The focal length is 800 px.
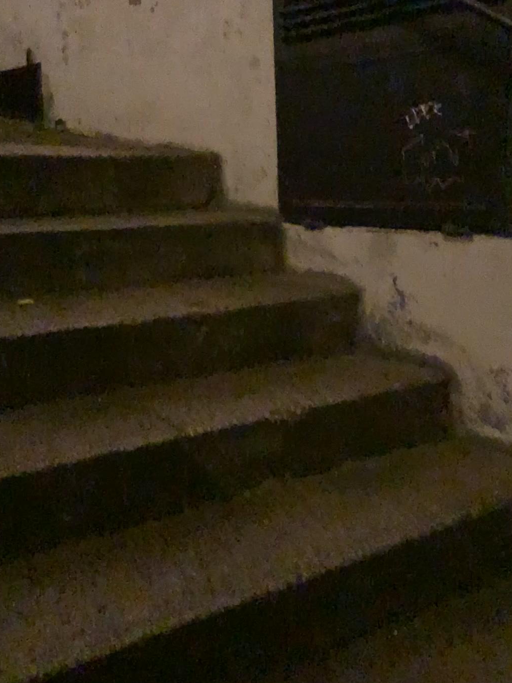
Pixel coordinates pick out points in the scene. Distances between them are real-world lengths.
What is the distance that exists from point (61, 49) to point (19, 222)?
4.80 feet

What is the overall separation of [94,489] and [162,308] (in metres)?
0.53

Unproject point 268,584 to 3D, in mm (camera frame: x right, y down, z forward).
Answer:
(20, 393, 1310)

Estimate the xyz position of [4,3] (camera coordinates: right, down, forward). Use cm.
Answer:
(-110, -147, 347)

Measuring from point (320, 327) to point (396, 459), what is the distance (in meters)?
0.44

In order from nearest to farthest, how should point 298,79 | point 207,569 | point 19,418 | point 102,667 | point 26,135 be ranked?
point 102,667 < point 207,569 < point 19,418 < point 298,79 < point 26,135

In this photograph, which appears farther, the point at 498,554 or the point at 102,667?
the point at 498,554

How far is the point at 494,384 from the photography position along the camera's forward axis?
179 cm

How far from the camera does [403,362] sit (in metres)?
1.98

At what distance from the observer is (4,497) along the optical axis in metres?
1.35

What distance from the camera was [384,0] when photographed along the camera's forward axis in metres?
1.84

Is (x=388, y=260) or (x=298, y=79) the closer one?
(x=388, y=260)

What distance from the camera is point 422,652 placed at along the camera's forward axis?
137 centimetres

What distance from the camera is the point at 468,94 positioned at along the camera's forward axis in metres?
1.71

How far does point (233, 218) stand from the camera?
7.28ft

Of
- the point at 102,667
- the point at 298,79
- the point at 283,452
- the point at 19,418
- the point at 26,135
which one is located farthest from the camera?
the point at 26,135

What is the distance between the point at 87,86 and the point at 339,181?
1.41 meters

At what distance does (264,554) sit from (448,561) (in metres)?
0.41

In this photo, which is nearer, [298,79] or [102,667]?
[102,667]

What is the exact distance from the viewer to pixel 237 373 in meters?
1.88

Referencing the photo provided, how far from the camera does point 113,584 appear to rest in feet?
4.19

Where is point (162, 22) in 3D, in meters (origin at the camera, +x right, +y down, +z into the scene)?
(-0.30, -1.03, 2.57)

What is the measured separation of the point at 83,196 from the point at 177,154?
32cm
